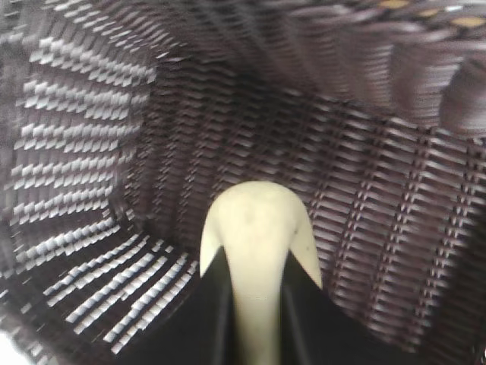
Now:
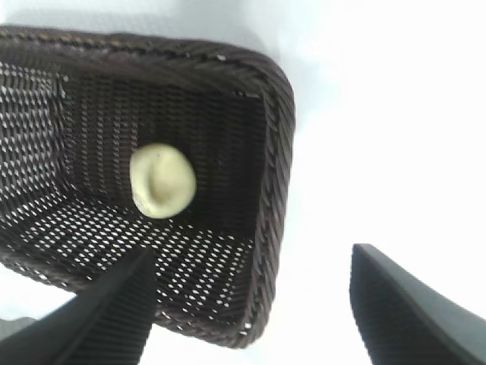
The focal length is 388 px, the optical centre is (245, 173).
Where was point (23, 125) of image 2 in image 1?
[85, 112]
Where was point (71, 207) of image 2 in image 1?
[123, 250]
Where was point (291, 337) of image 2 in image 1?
out of view
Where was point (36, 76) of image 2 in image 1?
[125, 41]
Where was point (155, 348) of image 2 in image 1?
out of view
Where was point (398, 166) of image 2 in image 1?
out of view
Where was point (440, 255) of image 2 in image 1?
out of view
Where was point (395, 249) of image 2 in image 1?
out of view
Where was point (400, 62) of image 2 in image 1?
out of view
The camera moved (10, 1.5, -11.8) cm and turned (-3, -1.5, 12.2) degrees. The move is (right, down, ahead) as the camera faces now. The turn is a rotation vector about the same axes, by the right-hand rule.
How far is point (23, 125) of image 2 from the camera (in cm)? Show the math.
Same point in image 1: (85, 112)
Lens distortion: small
Corrected for the turn = (85, 112) rotated by (3, 1.5, -12.2) degrees = (84, 126)
Shift in x = 84 - 23 = 61 px
Pixels from centre = 84 - 245 = -161 px
Depth = (focal length × move right - pixels from centre × move ahead) / shift = (388 × 10 - (-161) × (-11.8)) / 61 = (3880 - 1899.8) / 61 = 1980.2 / 61 = 32.5 cm
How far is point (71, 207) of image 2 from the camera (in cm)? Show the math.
Same point in image 1: (123, 250)
Lens distortion: small
Corrected for the turn = (123, 250) rotated by (3, 1.5, -12.2) degrees = (152, 251)
Shift in x = 152 - 71 = 81 px
Pixels from centre = 152 - 245 = -93 px
Depth = (focal length × move right - pixels from centre × move ahead) / shift = (388 × 10 - (-93) × (-11.8)) / 81 = (3880 - 1097.4) / 81 = 2782.6 / 81 = 34.4 cm
